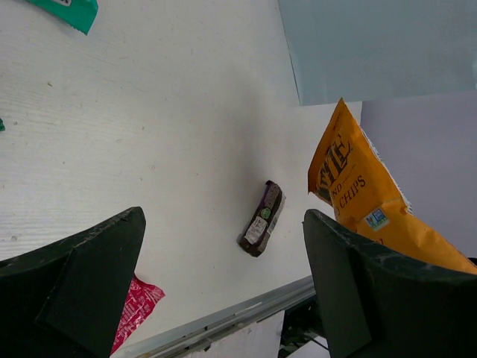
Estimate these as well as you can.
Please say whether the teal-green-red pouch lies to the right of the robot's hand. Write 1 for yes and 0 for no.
0
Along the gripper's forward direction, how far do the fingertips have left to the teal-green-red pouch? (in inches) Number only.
7.0
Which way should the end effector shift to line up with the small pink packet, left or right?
left
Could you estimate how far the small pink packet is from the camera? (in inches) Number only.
12.0
